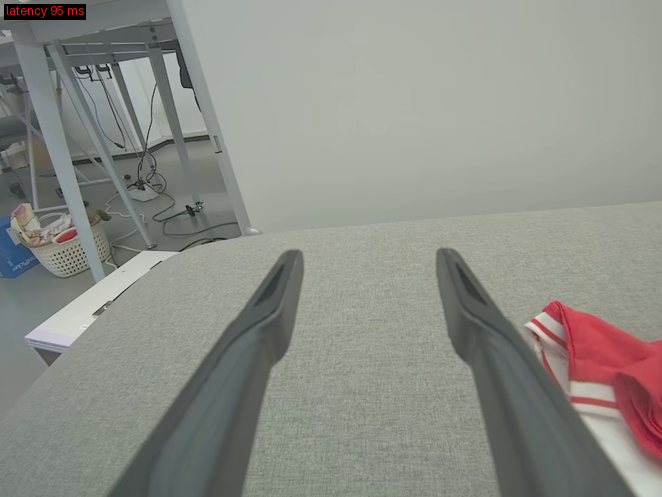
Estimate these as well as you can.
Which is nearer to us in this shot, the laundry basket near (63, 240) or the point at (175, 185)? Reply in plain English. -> In this photo, of the laundry basket near (63, 240) and the point at (175, 185), the one closer to the camera is the laundry basket near (63, 240).
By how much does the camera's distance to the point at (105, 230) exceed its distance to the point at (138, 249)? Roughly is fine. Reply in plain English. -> The point at (105, 230) sits deeper in the scene than the point at (138, 249), by 0.2 m.
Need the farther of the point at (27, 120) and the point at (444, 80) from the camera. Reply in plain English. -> Of the pair the point at (27, 120) and the point at (444, 80), the one farther out is the point at (27, 120).
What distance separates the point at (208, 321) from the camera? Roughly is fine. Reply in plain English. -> Looking through the camera, the point at (208, 321) is about 0.3 m away.
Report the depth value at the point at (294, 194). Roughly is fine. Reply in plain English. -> Judging by eye, the point at (294, 194) is 0.7 m from the camera.
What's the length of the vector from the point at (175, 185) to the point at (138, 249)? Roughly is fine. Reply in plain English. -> The point at (138, 249) lies at a distance from the point at (175, 185) of about 0.8 m.
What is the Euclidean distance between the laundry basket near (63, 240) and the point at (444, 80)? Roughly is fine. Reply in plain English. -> The vector from the laundry basket near (63, 240) to the point at (444, 80) has a length of 1.5 m.
